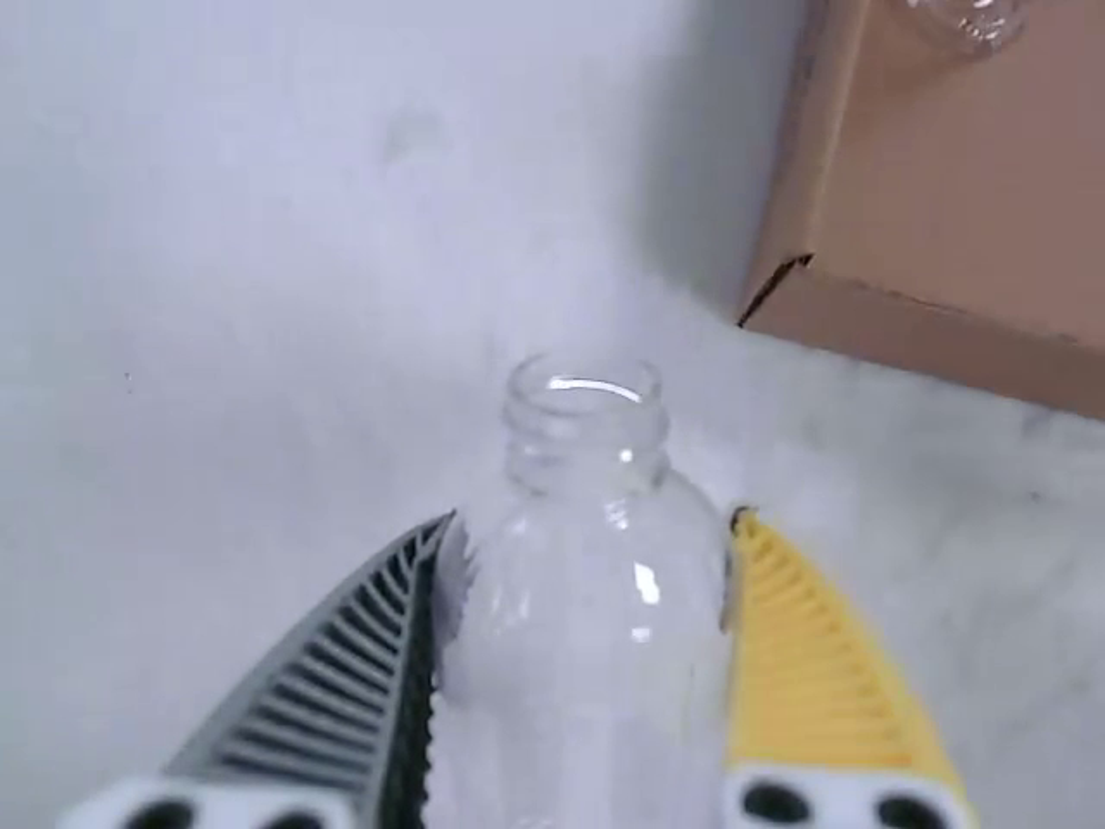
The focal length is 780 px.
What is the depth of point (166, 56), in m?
0.22
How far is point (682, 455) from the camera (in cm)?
20.1
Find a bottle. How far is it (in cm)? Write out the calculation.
Location: (546, 689)
Opposite edges: (435, 592), (726, 592)
Size in pixels = 726 - 435 = 291 px
True size ≈ 4.2 cm
Distance = focal length * true size / size in pixels = 780 * 4.2 / 291 = 11.3 cm
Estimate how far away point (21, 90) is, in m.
0.22
